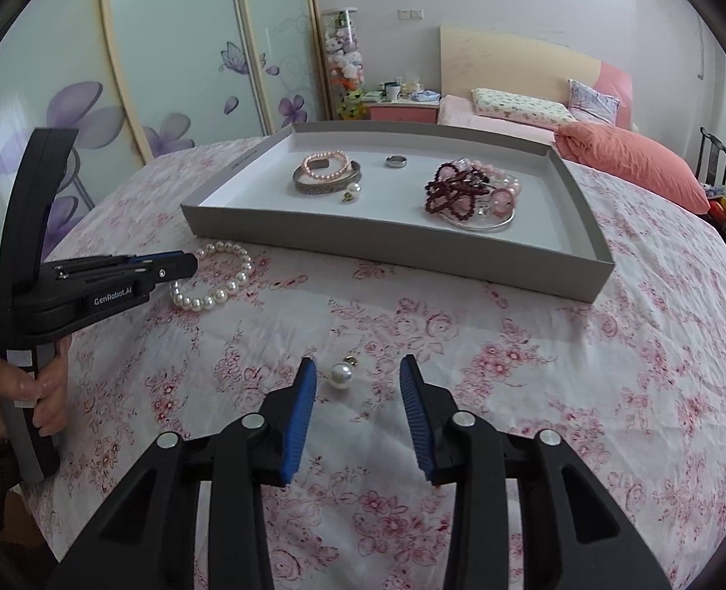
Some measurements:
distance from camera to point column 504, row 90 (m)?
1.472 m

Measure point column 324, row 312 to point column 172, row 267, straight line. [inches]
4.5 in

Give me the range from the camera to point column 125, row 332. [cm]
16.8 cm

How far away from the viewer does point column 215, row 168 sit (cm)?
35.2 cm

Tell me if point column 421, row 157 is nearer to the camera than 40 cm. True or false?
true

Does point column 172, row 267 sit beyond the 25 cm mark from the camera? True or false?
false

